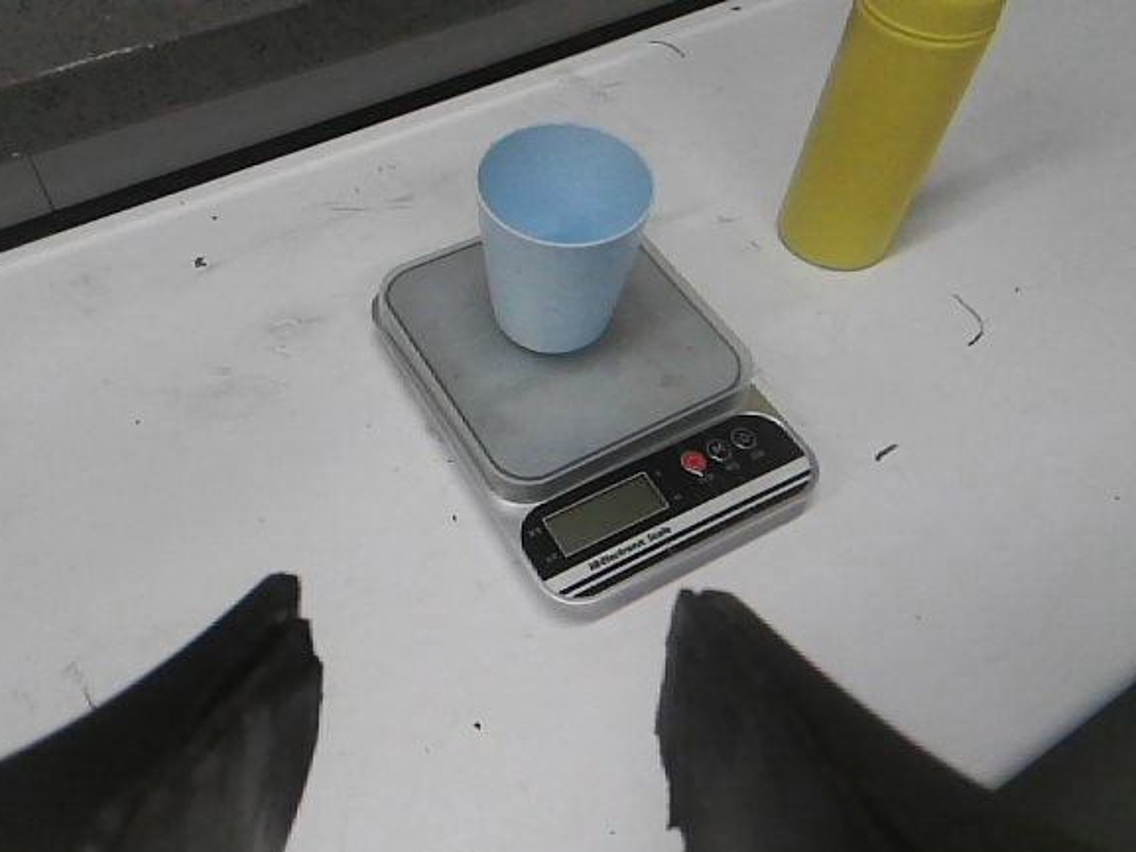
The true width of the cup is 0.065 metres.
A ruler laid along the cup would read about 0.099 metres.
Along the camera's viewing axis, the bottle is 0.436 metres out.
